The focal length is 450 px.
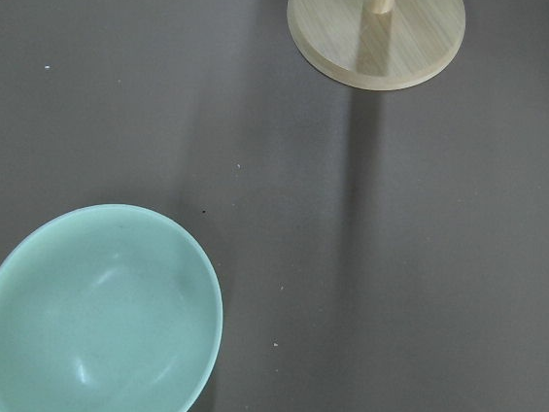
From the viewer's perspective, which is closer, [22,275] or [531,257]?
[22,275]

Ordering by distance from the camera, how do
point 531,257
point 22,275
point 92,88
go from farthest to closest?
point 92,88 > point 531,257 > point 22,275

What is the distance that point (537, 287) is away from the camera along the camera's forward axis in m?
0.31

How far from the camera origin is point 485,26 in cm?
37.9

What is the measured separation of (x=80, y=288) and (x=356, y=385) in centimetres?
19.1

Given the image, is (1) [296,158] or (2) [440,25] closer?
(1) [296,158]

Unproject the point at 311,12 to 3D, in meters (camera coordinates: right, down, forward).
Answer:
(0.031, -0.162, 0.370)

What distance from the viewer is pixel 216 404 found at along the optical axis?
28.9cm

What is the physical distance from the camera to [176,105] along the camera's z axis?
356mm

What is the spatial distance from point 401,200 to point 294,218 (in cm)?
8.0

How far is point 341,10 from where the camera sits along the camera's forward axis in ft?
1.21

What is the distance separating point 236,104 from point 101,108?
0.11 metres

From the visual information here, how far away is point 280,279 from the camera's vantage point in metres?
0.31

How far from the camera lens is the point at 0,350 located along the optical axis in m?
0.26

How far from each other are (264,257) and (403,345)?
110 millimetres

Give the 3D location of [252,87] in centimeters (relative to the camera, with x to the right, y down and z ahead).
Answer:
(-1.8, -9.5, 36.1)

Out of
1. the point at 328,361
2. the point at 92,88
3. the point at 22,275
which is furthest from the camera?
the point at 92,88

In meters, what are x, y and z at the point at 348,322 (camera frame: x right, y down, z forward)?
(0.050, 0.078, 0.304)

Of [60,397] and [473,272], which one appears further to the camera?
[473,272]

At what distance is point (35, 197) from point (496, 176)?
1.125ft

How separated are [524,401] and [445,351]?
5.6 cm

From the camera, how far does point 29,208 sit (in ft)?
1.08

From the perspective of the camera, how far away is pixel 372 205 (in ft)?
1.08
